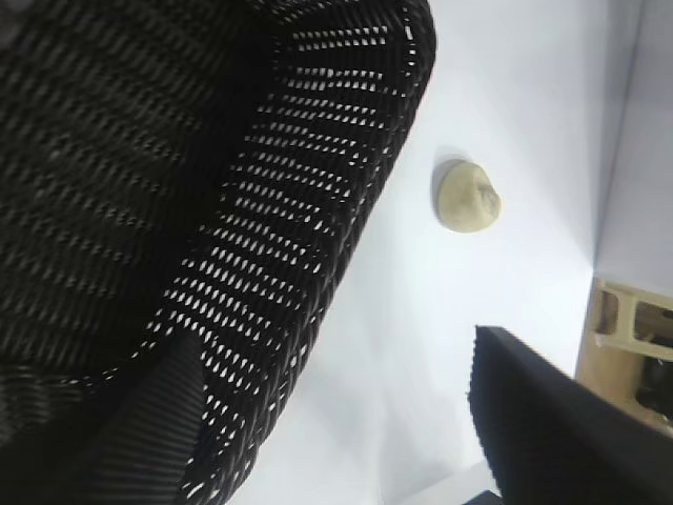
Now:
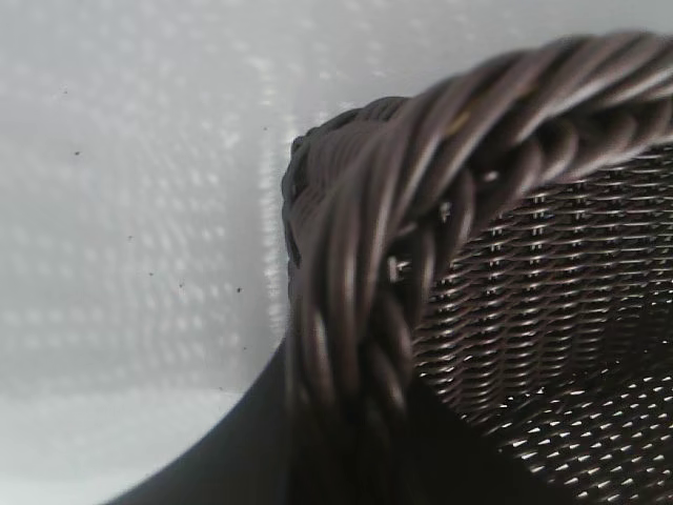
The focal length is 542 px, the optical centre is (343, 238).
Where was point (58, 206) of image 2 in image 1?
out of view
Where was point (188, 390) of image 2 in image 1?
out of view
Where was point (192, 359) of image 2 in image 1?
out of view
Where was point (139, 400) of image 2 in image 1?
out of view
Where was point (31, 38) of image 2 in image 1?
out of view
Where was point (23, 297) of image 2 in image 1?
out of view
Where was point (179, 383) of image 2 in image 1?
out of view
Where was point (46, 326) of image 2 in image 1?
out of view
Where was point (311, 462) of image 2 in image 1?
moved
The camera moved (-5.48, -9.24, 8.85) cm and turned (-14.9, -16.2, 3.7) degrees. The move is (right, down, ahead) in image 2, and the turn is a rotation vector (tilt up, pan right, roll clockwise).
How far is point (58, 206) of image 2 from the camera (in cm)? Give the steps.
Same point in image 1: out of view, so can't triangulate
Depth: about 14.8 cm
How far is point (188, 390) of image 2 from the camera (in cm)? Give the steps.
Same point in image 1: out of view, so can't triangulate
Depth: about 18.9 cm
